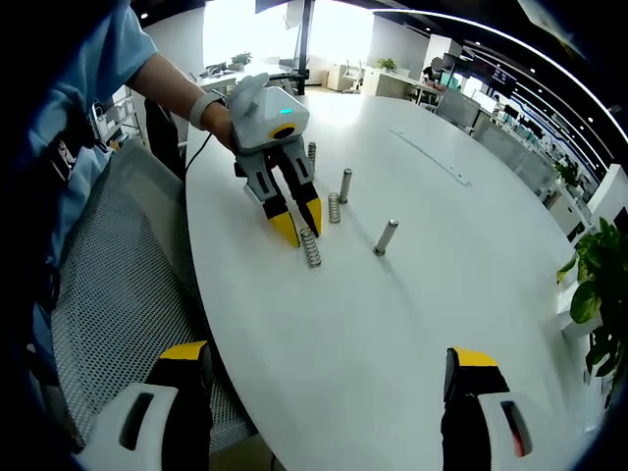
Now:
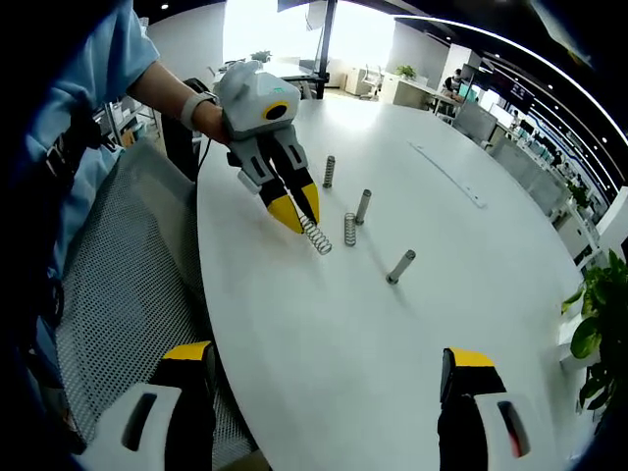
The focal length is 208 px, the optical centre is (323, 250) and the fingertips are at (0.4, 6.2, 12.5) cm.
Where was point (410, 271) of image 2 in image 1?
[396, 241]
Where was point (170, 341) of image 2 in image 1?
[165, 333]
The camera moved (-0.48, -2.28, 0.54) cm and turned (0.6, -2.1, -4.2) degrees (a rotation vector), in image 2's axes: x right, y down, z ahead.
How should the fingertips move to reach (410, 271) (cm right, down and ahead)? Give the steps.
Match in image 1: (396, 241)
Lens distortion: too large to triangulate
Depth ≈ 27.2 cm
Right of the camera ≈ 12.1 cm
Down from the camera ≈ 2.9 cm
From the fingertips = (right, down, depth) - fingertips = (12.1, 2.9, 27.2) - (0.4, 6.2, 12.5) = (11.7, -3.3, 14.7) cm
Between the fingers? no
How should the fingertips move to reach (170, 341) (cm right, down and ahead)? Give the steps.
Match in image 1: (165, 333)
Lens distortion: too large to triangulate
Depth ≈ 16.5 cm
Right of the camera ≈ -16.7 cm
Down from the camera ≈ 10.0 cm
From the fingertips = (right, down, depth) - fingertips = (-16.7, 10.0, 16.5) - (0.4, 6.2, 12.5) = (-17.1, 3.8, 4.0) cm
Between the fingers? no
